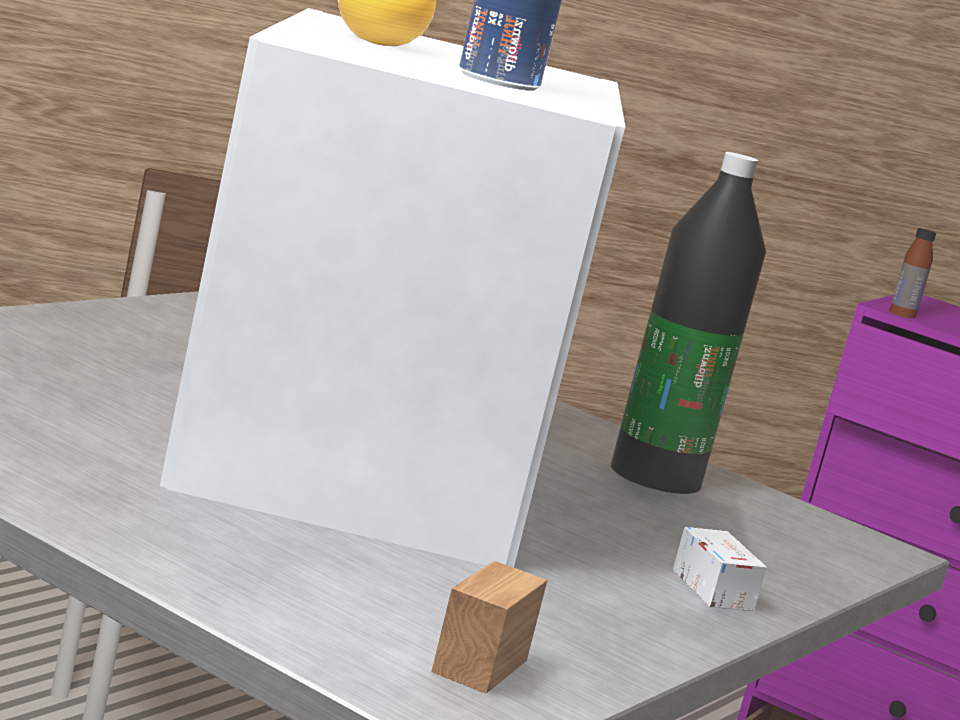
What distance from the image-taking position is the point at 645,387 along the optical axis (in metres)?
1.780

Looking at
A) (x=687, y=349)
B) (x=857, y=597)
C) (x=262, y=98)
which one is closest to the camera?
(x=262, y=98)

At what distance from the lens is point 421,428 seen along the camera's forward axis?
4.828 feet

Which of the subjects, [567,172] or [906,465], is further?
[906,465]

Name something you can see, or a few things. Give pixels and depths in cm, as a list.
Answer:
- block (488, 626): 125.8 cm

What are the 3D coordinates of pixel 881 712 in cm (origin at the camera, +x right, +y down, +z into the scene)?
(64.8, 56.9, 313.4)

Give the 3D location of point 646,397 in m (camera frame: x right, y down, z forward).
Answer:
(0.153, 0.034, 1.779)

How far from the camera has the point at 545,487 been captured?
1718 millimetres

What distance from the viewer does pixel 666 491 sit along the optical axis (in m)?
1.788

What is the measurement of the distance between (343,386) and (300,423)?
45 mm

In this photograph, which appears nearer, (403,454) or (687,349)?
(403,454)

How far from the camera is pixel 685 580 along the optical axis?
156.2 centimetres

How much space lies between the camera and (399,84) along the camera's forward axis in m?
1.409

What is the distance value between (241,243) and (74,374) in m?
0.342

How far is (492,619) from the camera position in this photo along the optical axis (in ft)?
4.123

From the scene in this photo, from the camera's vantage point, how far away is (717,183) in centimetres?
175.3

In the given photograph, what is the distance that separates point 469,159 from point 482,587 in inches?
12.96

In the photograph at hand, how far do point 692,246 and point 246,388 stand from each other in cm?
47.1
